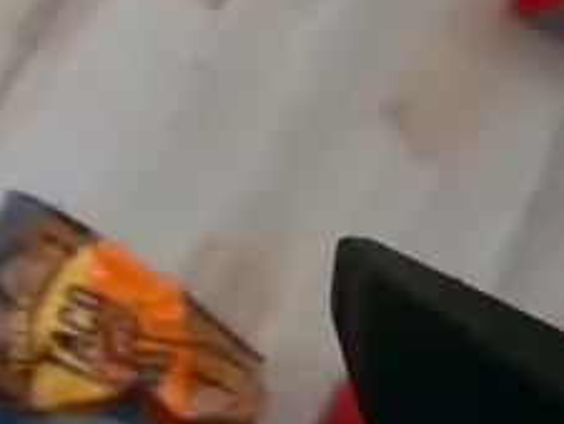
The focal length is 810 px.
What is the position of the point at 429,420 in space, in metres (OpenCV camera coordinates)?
(0.014, 0.021, 0.092)

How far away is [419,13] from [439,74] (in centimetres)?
3.0

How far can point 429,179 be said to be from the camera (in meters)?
0.402

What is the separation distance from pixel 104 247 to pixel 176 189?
4.1cm

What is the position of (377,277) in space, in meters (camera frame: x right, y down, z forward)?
(0.010, 0.007, 0.101)

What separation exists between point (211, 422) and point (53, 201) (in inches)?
3.96

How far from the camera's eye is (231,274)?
0.348 metres

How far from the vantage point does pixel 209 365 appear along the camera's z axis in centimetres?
30.6

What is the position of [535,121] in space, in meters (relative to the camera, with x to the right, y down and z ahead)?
(0.120, -0.046, 0.436)

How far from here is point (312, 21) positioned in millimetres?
374

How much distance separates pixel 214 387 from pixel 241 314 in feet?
0.167

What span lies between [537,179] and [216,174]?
0.172m

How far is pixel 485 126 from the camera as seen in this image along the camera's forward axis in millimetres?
419

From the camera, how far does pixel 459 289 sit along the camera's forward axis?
0.097m

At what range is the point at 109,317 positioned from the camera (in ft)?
1.003

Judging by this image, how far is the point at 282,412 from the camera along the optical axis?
357mm

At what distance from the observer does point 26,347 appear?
29.0 cm

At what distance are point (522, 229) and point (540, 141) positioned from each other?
1.78 inches
